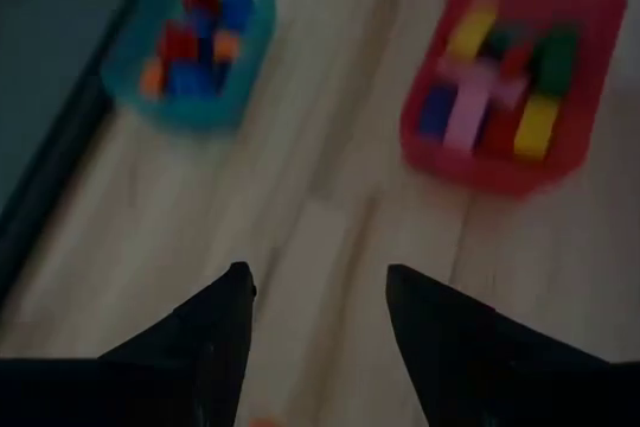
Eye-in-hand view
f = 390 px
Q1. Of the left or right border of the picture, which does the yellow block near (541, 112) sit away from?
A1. left

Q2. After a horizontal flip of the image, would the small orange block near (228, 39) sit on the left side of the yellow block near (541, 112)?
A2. no

